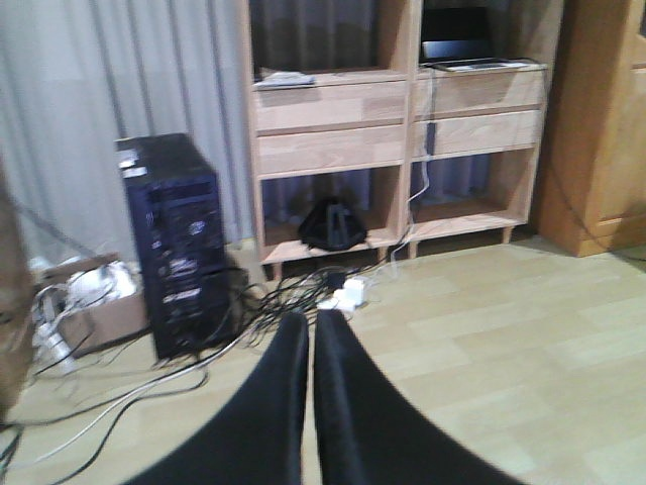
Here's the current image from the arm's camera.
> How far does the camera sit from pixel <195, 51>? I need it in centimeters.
196
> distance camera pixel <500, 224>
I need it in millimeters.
2163
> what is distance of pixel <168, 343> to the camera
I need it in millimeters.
1553
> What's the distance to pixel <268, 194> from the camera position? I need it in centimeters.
219
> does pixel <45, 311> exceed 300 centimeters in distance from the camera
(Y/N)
N
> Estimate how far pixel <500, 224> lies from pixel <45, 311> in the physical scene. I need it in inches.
70
